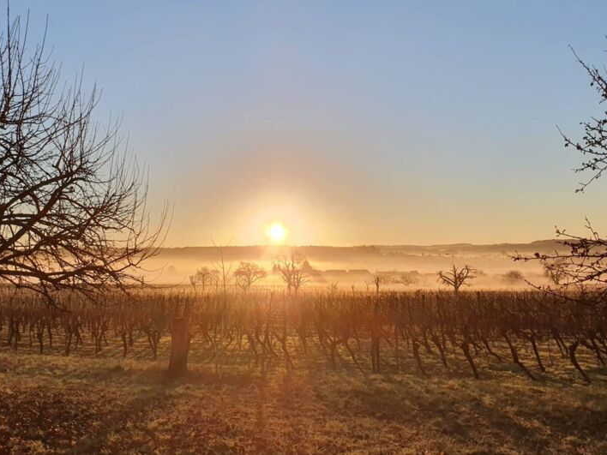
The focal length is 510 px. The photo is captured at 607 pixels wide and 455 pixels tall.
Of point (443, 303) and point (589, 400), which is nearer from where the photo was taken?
point (589, 400)

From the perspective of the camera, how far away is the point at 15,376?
12.9 metres

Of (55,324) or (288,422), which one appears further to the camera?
(55,324)

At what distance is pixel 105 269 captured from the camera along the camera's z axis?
7645mm

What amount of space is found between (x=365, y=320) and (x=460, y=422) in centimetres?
1415

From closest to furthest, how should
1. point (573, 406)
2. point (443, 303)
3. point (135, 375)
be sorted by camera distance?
point (573, 406), point (135, 375), point (443, 303)

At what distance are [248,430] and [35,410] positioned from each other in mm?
3772

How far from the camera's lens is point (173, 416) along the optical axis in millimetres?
9277

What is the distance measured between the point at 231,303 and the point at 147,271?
24.8 meters

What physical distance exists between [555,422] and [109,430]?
8.02 meters

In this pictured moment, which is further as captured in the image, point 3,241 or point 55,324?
point 55,324

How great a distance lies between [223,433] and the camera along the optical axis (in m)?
8.42

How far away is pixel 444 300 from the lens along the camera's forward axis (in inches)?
1383

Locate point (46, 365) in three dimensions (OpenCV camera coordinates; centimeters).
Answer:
(-770, 414, 1484)

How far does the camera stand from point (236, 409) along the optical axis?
33.0ft

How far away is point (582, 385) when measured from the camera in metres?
14.0

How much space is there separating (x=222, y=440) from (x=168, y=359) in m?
10.6

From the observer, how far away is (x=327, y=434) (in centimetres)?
862

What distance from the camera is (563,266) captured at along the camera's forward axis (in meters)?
5.07

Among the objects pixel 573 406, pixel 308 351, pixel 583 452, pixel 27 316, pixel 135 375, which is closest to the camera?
pixel 583 452

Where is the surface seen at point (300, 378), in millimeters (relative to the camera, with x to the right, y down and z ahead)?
(-92, 4045, 13622)

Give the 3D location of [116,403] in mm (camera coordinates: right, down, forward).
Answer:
(-3726, 3494, 9912)

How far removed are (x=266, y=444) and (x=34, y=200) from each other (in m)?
5.11
